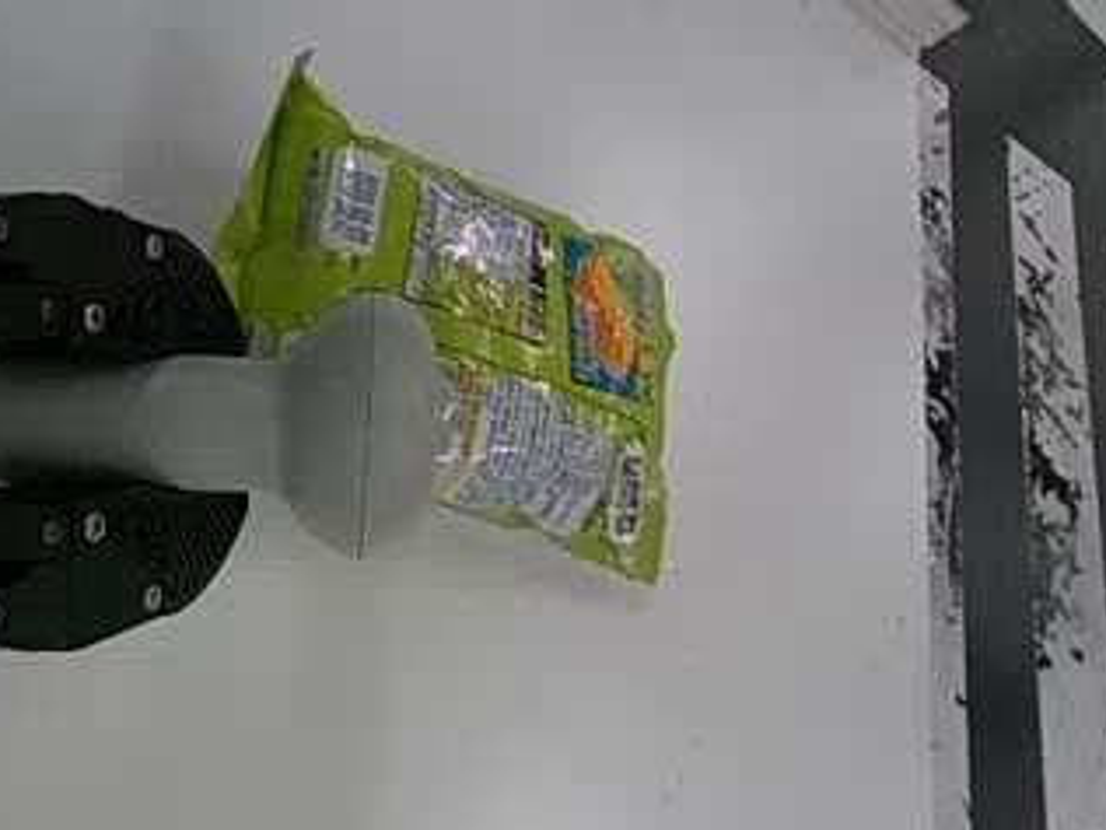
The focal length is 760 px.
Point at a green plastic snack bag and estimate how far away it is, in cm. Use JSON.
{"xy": [355, 218], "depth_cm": 27.5}
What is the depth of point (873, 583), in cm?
48.2
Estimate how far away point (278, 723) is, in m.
0.287
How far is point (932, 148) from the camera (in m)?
2.162
